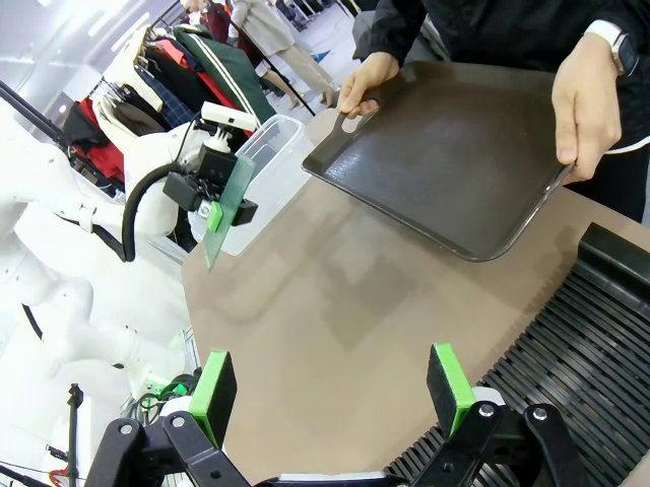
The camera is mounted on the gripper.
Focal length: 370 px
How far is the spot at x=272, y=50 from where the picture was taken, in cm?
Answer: Approximately 286.8 cm.
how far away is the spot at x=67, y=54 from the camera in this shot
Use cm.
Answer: Somewhere near 321.2 cm.
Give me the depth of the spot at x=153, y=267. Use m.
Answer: It's about 1.955 m away.
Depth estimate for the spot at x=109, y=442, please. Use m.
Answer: Somewhere near 0.087 m.
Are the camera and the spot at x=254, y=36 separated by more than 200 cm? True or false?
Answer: true
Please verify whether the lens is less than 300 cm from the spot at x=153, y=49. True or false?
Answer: true
